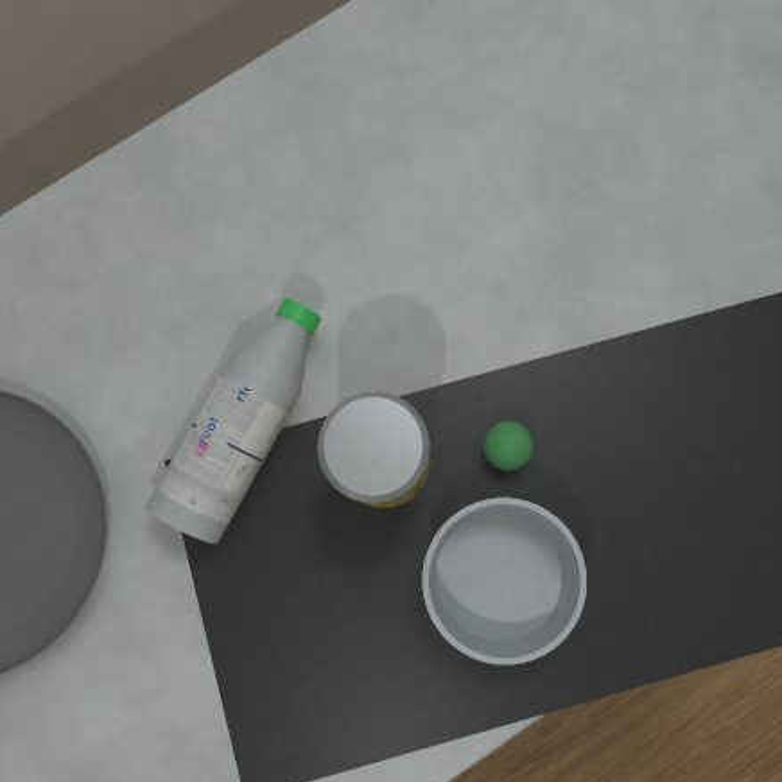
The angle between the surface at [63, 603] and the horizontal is 21°.
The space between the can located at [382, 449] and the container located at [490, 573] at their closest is 2.9 centimeters.
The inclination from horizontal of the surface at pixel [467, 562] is 0°.
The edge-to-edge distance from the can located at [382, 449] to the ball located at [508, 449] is 3.9 centimeters.
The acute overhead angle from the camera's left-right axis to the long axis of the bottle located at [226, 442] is 62°.
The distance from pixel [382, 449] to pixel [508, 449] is 12.0 centimeters.
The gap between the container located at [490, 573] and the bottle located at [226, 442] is 13.2 centimeters.
